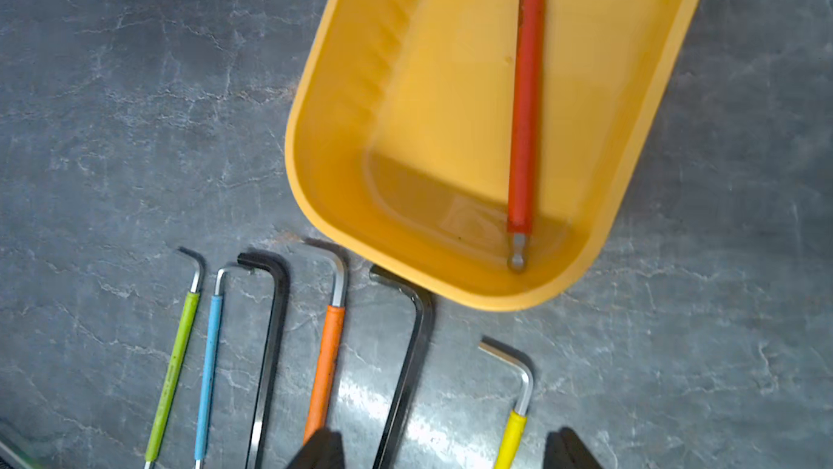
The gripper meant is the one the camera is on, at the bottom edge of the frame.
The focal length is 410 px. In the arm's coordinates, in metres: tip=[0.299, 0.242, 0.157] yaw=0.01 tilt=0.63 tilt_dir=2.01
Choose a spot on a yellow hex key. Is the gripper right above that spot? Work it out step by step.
Yellow hex key: pixel (511, 440)
Spot straight below the gripper: (513, 346)
Offset right in the image ≈ -0.001 m
Offset up in the image ≈ -0.047 m
Image right, in the arm's axes = (cos(yaw), sin(yaw)) = (cos(0.01), sin(0.01)) = (1.000, 0.010)
Image up, in the arm's axes = (-sin(yaw), cos(yaw)) = (-0.010, 1.000)
Move = offset right × image right + offset up × image up = -0.001 × (1.000, 0.010) + (-0.047) × (-0.010, 1.000) = (-0.001, -0.047) m
New position = tip + move = (0.299, 0.242) + (-0.001, -0.047) = (0.298, 0.195) m
Distance to move = √((-0.001)² + (-0.047)²) = 0.047 m
Lined up (within 0.02 m)? 0.047 ≥ 0.02, so no
